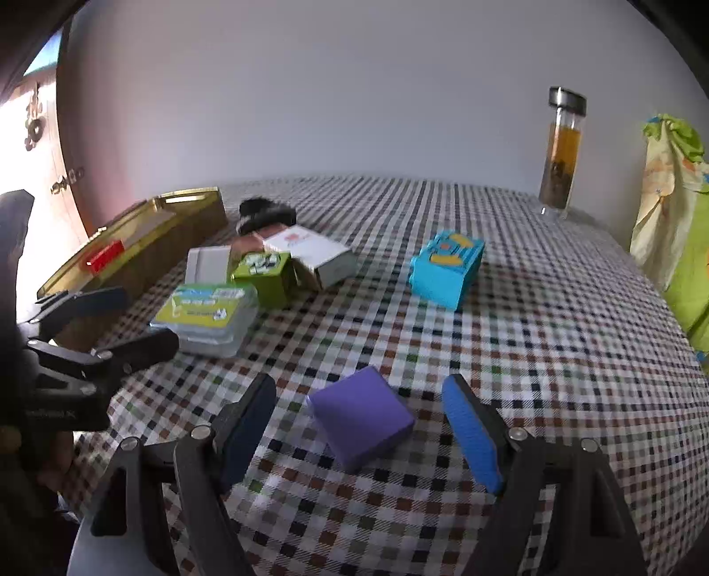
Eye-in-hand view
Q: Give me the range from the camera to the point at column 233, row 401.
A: 13.6cm
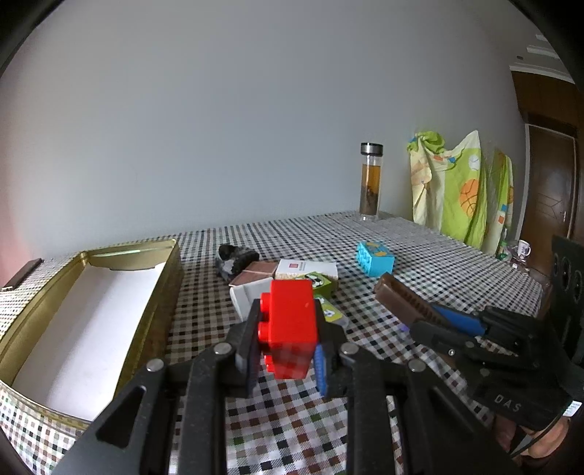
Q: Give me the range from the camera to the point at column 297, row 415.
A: 12.1cm
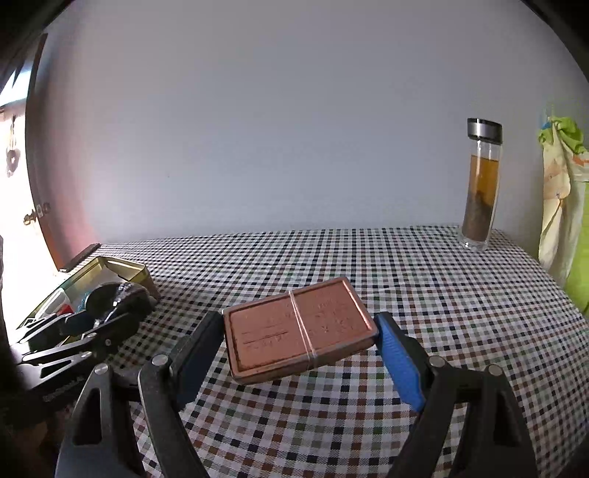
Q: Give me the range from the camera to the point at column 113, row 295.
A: 13.8cm
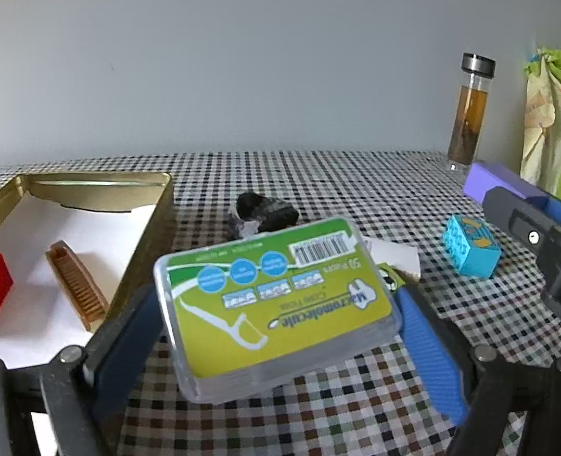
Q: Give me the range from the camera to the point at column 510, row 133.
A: 58.1cm
